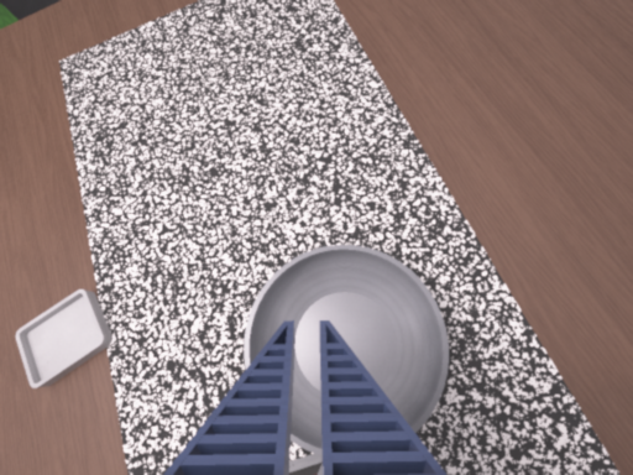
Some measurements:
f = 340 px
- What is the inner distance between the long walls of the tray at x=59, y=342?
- 5 centimeters.
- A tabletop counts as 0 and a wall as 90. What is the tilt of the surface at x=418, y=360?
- 40°.
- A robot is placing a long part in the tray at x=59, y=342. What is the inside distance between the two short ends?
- 6 centimeters.
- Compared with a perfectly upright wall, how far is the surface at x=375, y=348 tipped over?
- 90°.
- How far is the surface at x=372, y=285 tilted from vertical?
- 57°.
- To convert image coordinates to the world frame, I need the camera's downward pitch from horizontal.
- 70°.
